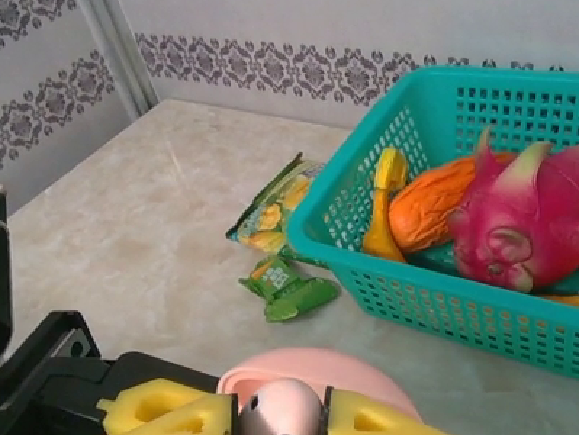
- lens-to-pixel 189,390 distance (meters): 0.15
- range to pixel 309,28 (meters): 0.64
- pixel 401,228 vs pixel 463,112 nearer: pixel 401,228
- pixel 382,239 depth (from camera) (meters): 0.46
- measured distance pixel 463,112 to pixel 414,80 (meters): 0.06
